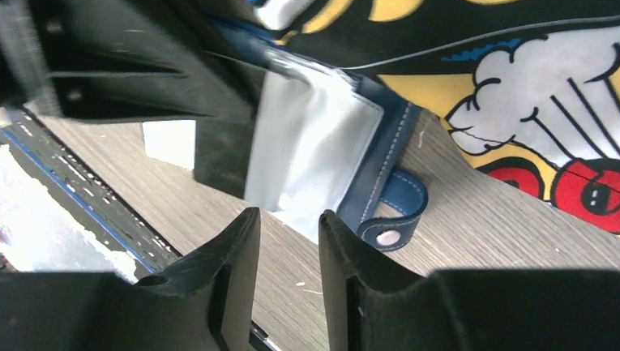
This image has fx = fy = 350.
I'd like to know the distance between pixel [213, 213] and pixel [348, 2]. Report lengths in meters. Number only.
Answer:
0.186
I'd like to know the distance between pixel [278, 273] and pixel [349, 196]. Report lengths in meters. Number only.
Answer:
0.110
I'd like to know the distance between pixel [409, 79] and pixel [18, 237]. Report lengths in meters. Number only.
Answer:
0.698
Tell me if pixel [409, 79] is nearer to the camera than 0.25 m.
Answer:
Yes
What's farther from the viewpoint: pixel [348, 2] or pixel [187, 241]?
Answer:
pixel [187, 241]
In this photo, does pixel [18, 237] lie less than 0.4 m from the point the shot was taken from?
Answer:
No
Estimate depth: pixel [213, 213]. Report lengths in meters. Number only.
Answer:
0.253
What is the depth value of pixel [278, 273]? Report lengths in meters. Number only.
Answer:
0.254
